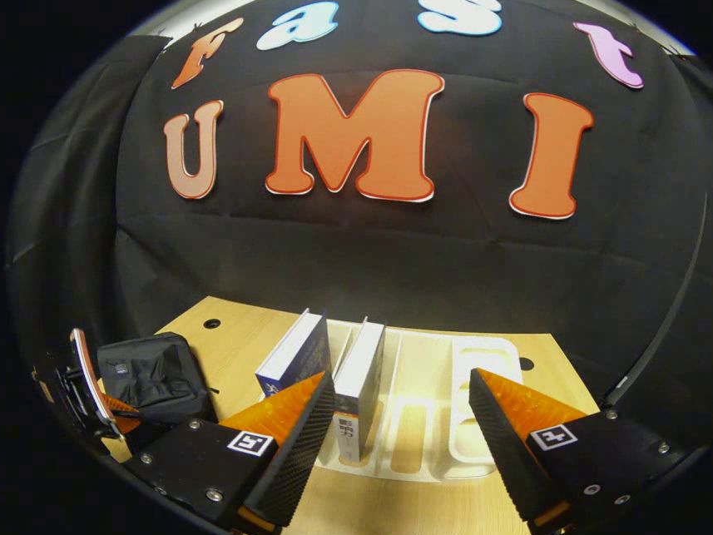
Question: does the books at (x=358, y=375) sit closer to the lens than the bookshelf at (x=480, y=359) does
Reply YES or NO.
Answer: YES

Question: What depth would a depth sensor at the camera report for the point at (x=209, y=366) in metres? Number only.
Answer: 0.524

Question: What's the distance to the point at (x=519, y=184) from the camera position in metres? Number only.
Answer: 0.416

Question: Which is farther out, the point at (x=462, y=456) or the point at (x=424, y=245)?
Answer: point at (x=424, y=245)

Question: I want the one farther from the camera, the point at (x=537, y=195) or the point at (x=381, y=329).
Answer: point at (x=537, y=195)

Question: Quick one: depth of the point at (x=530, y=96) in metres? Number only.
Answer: 0.315

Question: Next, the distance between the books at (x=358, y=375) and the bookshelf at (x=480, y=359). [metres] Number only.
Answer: 0.204

